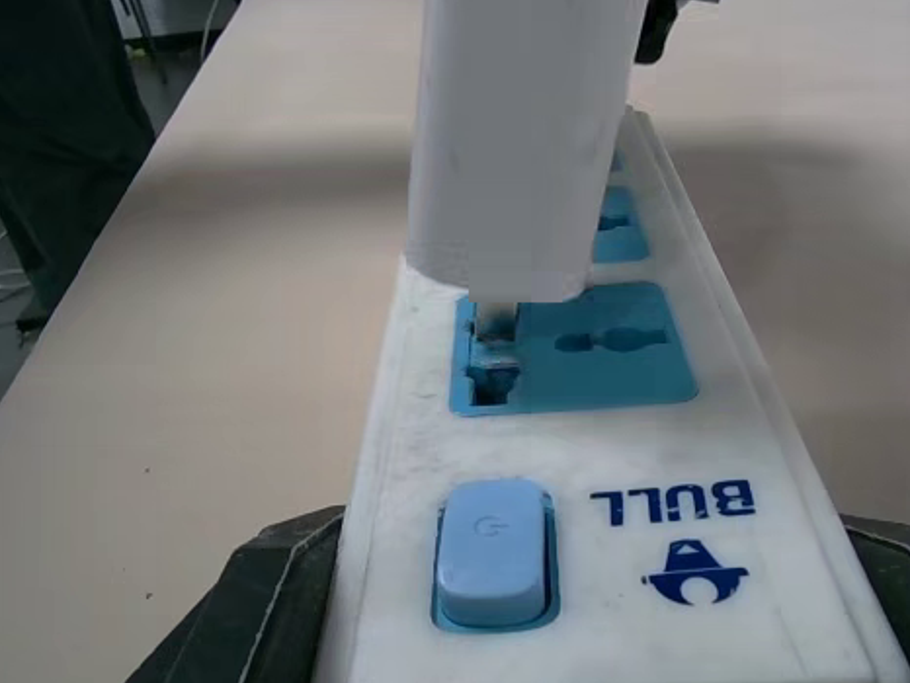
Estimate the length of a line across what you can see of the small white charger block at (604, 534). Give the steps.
Actual size ≈ 5.5 cm
Opposite edges: (316, 669), (801, 442)
Size in pixels = √((801 - 316)² + (669 - 442)²) = 535 px
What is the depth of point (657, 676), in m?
0.065
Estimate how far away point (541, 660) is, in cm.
6.7
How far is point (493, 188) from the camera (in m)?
0.073
